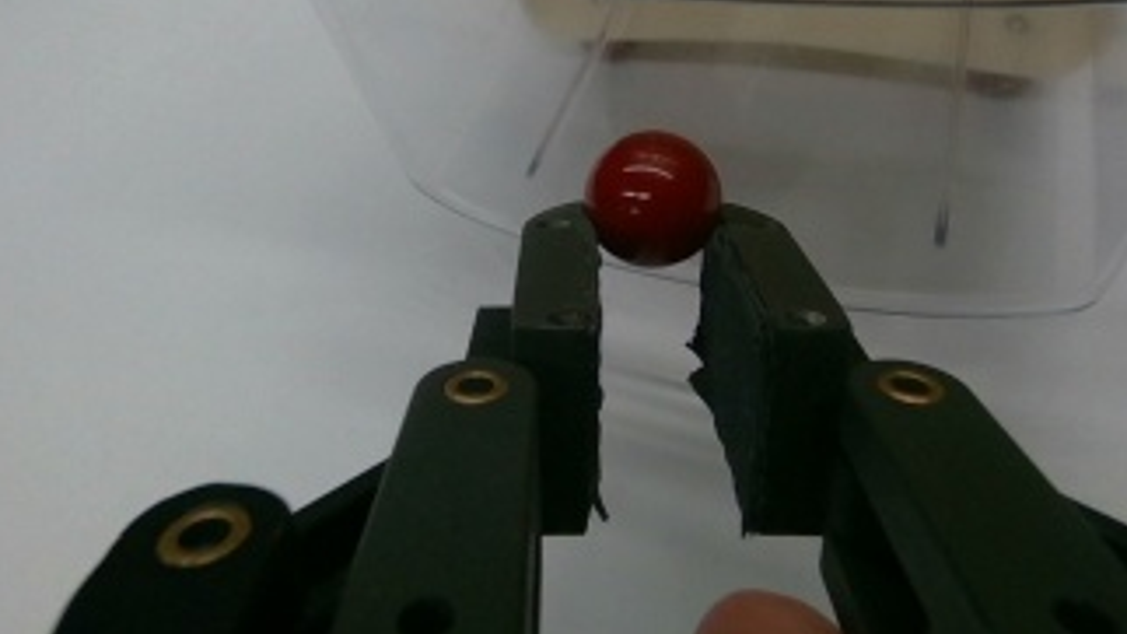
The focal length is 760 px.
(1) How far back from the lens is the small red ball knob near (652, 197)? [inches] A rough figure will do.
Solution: Maybe 4 inches.
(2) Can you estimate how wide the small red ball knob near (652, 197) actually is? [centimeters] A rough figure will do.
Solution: Approximately 2 centimeters.
